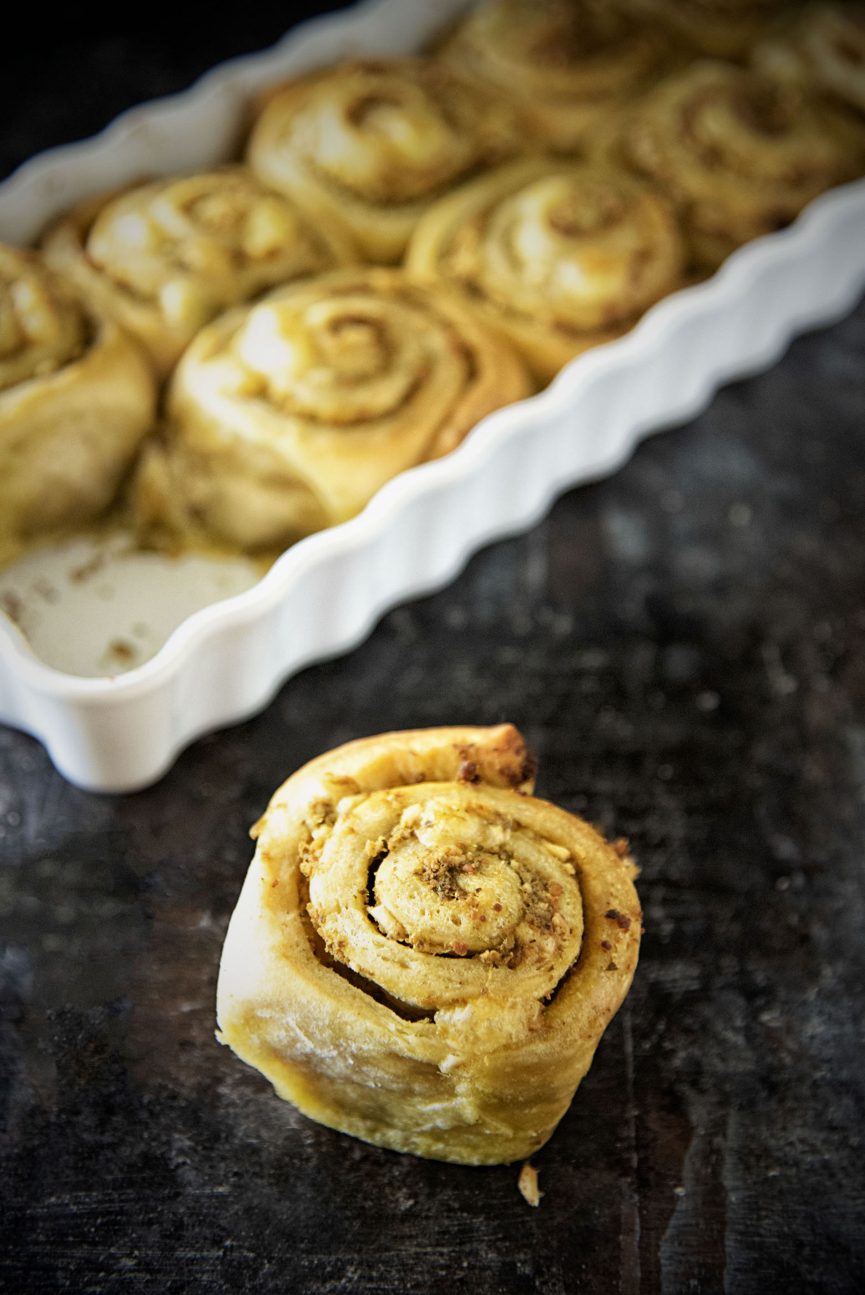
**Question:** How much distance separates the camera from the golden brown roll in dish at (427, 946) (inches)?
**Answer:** 12 in

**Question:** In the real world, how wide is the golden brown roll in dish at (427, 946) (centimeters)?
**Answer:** 7 cm

